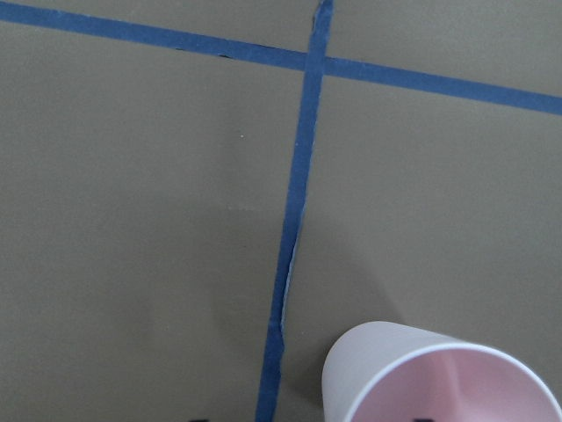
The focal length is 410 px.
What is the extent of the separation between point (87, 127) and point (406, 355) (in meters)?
0.183

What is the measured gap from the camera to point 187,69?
0.211m

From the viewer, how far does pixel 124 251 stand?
204 mm

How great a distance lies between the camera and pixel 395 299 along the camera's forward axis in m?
0.211

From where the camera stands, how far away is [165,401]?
200 millimetres

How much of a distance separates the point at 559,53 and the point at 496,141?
6.3 centimetres

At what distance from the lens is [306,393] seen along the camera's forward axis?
0.673ft

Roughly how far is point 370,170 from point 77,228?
151 mm

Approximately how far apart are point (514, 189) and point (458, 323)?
7.7 cm

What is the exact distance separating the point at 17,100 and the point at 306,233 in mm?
161

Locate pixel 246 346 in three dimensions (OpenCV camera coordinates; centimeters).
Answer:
(-1.8, 6.7, 20.5)

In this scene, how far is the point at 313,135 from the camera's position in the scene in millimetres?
213

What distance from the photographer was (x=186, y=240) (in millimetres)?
206

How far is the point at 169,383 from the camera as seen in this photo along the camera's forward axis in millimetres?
201

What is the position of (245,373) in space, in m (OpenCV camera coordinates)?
(-0.018, 0.080, 0.204)

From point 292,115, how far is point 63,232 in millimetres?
130

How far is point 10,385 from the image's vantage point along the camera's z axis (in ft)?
0.647

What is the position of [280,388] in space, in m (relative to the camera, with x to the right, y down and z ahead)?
(0.000, 0.087, 0.205)
